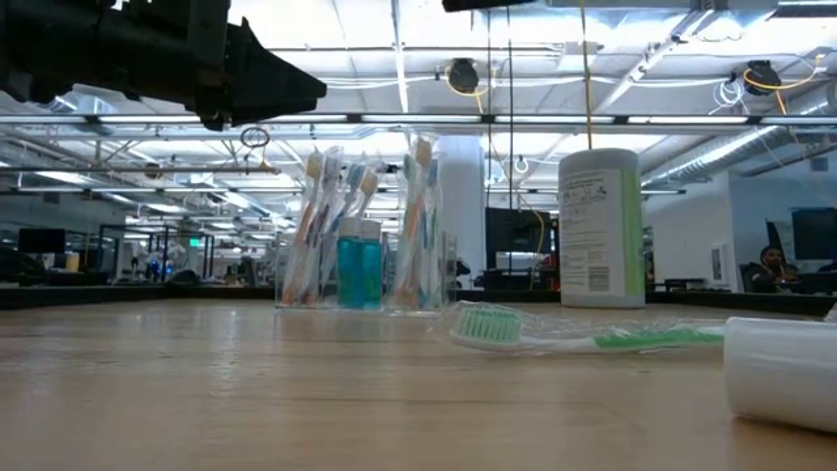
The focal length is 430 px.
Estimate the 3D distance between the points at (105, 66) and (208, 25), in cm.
10.0
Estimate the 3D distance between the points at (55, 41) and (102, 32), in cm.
2.8
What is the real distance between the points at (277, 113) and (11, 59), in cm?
17.4
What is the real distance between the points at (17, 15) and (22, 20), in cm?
0.4
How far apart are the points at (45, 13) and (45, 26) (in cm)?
0.8
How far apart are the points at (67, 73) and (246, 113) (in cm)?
12.1
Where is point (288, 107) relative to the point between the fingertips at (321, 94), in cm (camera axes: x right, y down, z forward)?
-3.2, 0.8, 1.0
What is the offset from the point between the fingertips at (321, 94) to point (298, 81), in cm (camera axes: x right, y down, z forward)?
-0.9, 0.1, -3.6
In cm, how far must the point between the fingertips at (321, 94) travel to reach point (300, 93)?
3.7
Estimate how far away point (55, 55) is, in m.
0.284
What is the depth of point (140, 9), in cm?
30.0
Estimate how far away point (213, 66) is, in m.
0.256
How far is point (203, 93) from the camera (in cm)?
35.4
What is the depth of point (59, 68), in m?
0.291
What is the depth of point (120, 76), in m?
0.296
